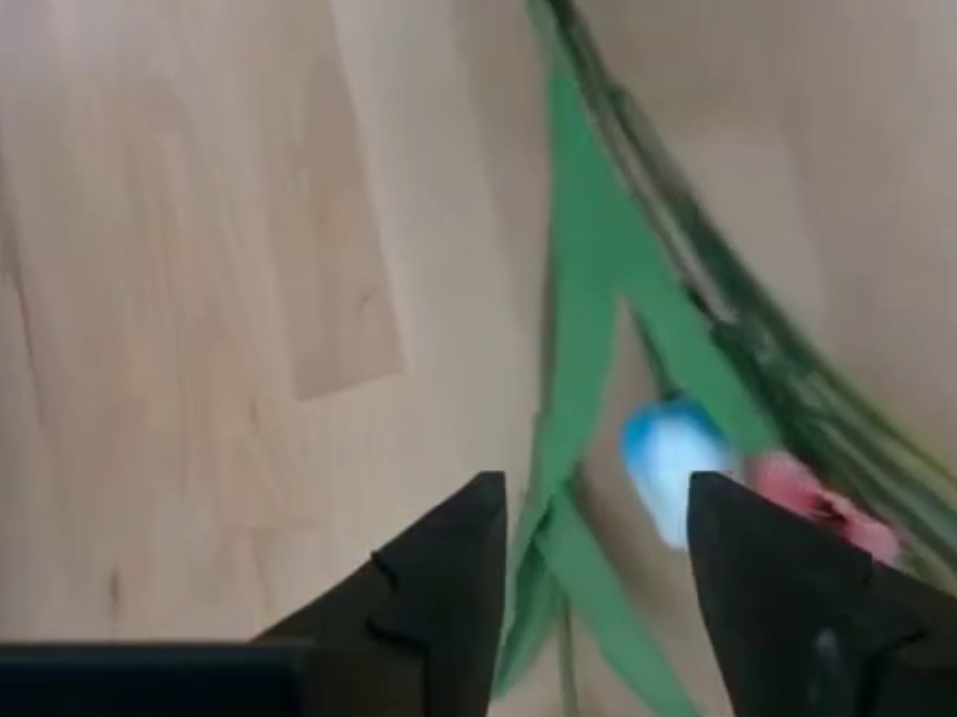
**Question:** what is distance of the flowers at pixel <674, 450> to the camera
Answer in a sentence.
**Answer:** The flowers at pixel <674, 450> appears at a camera distance of 21.7 centimetres.

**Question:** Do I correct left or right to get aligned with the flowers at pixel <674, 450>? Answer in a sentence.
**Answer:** The lateral correction needed for the flowers at pixel <674, 450> is to the right.

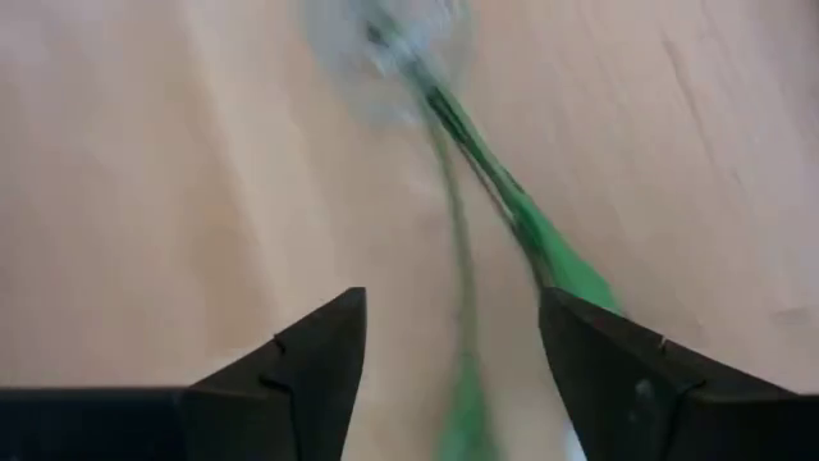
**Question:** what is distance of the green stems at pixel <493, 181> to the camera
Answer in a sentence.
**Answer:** The green stems at pixel <493, 181> appears at a camera distance of 21.0 centimetres.

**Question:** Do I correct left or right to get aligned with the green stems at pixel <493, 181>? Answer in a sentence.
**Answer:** The lateral correction needed for the green stems at pixel <493, 181> is to the right.

